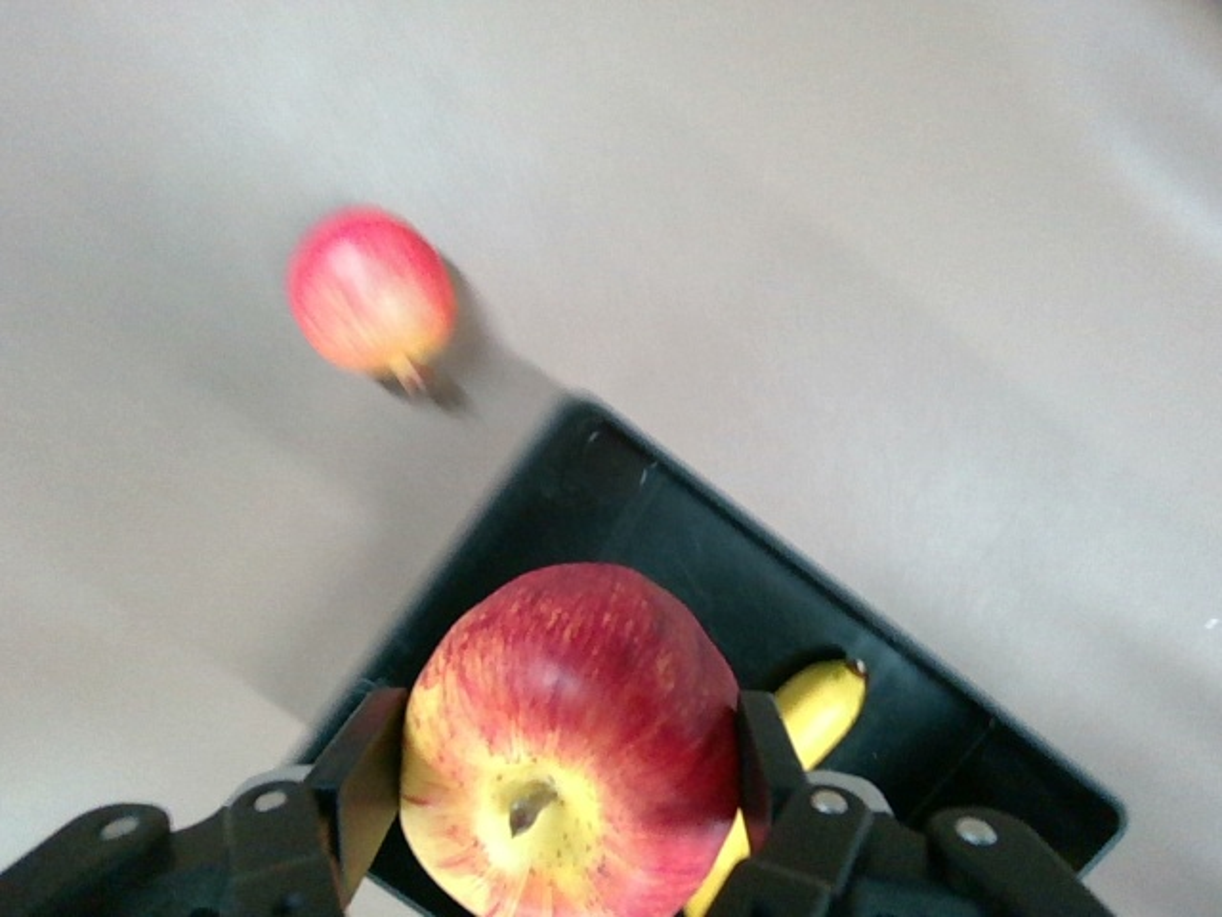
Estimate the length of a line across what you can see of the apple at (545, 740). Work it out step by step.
Real size: about 6.5 cm
Opposite edges: (403, 740), (736, 740)
Size in pixels = 736 - 403 = 333 px
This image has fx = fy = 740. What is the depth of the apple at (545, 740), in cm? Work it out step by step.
Depth = focal length * real size / size in pixels = 740 * 6.5 / 333 = 14.4 cm
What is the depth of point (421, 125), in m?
0.39
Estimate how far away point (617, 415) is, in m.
0.41
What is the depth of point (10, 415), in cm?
41.9
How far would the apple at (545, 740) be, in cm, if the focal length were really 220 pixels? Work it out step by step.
Depth = focal length * real size / size in pixels = 220 * 6.5 / 333 = 4.3 cm
